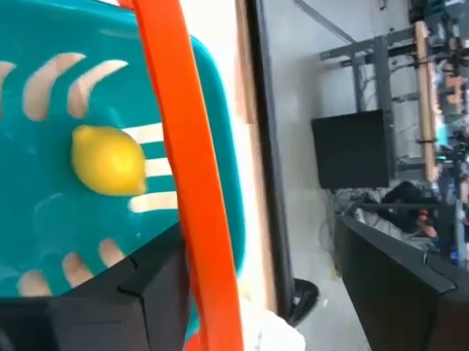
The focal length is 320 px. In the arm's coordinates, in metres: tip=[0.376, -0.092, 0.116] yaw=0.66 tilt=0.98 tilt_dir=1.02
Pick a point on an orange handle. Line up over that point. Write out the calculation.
Orange handle: pixel (191, 167)
Where the gripper would land: (54, 193)
Error right in the image: about -0.038 m (as if seen from straight overhead; perspective puts the point's pixel right of the landing spot)
Error up in the image: about 0.022 m
Image right, in the arm's axes = (cos(yaw), sin(yaw)) = (cos(0.66), sin(0.66)) = (0.790, 0.613)
Image up, in the arm's axes = (-sin(yaw), cos(yaw)) = (-0.613, 0.790)
Move = error right * image right + error up * image up = -0.038 * (0.790, 0.613) + 0.022 * (-0.613, 0.790) = (-0.044, -0.006) m
New position = tip + move = (0.376, -0.092) + (-0.044, -0.006) = (0.332, -0.098) m
Distance to move = sqrt((-0.044)^2 + (-0.006)^2) = 0.044 m
Lined up already (within 0.02 m)? 0.044 >= 0.02, so no
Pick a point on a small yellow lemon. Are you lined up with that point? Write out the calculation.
Small yellow lemon: pixel (107, 160)
Where the gripper would land: (54, 193)
Error right in the image: about 0.012 m
Error up in the image: about 0.021 m
Image right, in the arm's axes = (cos(yaw), sin(yaw)) = (cos(0.66), sin(0.66)) = (0.790, 0.613)
Image up, in the arm's axes = (-sin(yaw), cos(yaw)) = (-0.613, 0.790)
Move = error right * image right + error up * image up = 0.012 * (0.790, 0.613) + 0.021 * (-0.613, 0.790) = (-0.003, 0.024) m
New position = tip + move = (0.376, -0.092) + (-0.003, 0.024) = (0.373, -0.068) m
Distance to move = sqrt((-0.003)^2 + 0.024^2) = 0.024 m
Lined up (within 0.02 m)? 0.024 >= 0.02, so no
